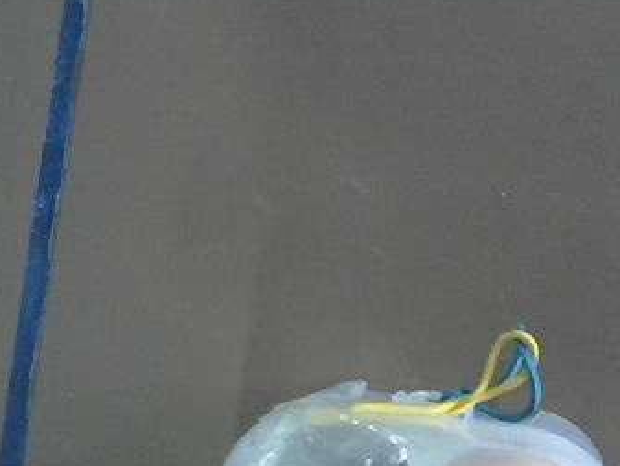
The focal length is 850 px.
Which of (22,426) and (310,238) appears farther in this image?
(22,426)

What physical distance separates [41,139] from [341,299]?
0.121 metres

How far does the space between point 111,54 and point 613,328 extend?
187 mm

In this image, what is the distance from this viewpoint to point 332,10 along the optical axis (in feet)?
0.889

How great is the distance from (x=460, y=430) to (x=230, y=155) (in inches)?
4.60

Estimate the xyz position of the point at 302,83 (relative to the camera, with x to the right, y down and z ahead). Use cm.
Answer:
(-0.2, -4.8, 27.4)

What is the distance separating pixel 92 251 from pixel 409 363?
0.381 ft

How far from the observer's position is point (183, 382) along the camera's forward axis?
0.948ft

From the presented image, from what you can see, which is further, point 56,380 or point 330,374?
point 56,380

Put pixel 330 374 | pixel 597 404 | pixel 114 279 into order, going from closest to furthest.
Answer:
1. pixel 597 404
2. pixel 330 374
3. pixel 114 279

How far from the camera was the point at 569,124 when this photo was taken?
0.249 metres

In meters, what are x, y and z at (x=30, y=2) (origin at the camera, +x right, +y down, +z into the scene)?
(-0.097, -0.080, 0.305)

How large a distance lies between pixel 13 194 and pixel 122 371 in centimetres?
7.4

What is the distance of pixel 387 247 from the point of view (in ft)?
0.874

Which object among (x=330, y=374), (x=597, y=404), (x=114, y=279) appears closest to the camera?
(x=597, y=404)

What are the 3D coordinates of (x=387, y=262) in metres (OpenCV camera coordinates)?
(0.024, 0.009, 0.267)

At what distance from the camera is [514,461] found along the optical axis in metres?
0.216

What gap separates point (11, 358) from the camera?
0.309 m

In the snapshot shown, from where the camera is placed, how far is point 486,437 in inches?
8.80

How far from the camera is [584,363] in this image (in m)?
0.248

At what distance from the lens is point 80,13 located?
0.979ft

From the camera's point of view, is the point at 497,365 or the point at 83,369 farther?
the point at 83,369

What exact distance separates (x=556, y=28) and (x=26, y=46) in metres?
0.181
